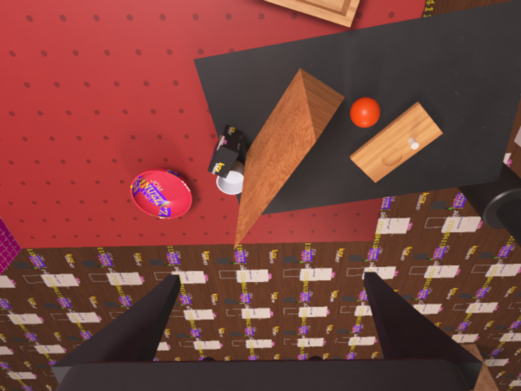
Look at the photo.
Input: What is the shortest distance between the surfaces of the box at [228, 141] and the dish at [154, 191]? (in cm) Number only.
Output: 6
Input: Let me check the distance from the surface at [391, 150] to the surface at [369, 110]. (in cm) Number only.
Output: 10
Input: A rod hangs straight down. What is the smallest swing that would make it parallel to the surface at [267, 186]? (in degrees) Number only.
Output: 0
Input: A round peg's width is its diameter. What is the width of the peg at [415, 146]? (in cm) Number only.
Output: 1
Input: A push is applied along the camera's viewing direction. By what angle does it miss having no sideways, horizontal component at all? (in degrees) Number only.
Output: 37
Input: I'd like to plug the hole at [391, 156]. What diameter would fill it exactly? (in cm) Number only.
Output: 3
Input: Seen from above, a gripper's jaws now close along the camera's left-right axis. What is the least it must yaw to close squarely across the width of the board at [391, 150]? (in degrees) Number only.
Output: 40
